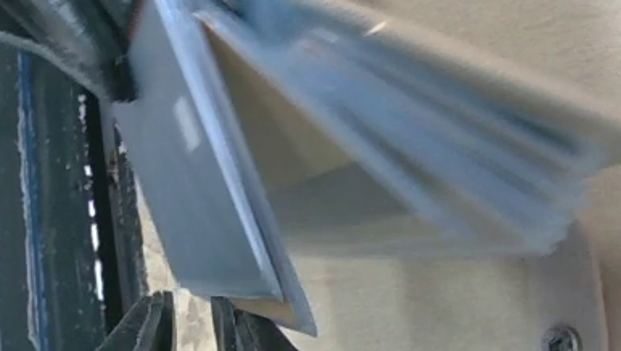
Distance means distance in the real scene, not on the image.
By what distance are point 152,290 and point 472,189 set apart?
0.213m

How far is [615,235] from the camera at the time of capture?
175mm

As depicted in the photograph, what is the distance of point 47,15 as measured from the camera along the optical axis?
141 mm

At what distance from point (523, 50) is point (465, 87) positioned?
0.087 metres

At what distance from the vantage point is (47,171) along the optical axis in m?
0.376

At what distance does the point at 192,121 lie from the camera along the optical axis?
11.4 centimetres

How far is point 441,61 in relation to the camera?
0.113 meters

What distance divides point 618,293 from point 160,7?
126 millimetres

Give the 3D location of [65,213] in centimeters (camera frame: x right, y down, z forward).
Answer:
(-13.1, 2.0, 35.8)

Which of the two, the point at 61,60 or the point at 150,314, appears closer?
the point at 150,314

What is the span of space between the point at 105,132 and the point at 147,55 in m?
0.233

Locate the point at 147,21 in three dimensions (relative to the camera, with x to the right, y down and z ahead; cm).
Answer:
(-2.8, -2.7, 11.8)

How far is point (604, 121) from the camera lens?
118 mm

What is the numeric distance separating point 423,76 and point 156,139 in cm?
5.5

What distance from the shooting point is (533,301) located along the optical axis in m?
0.187

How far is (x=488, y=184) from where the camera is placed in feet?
0.395

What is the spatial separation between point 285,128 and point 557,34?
0.330ft

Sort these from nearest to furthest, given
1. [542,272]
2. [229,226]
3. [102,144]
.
[229,226] → [542,272] → [102,144]

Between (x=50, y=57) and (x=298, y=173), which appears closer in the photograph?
(x=298, y=173)

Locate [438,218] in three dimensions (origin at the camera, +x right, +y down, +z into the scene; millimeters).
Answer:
(21, 7, 122)

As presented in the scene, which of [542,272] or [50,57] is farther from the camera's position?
[542,272]

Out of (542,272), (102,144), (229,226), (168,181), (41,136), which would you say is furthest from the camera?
(41,136)

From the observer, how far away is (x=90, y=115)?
0.355 metres
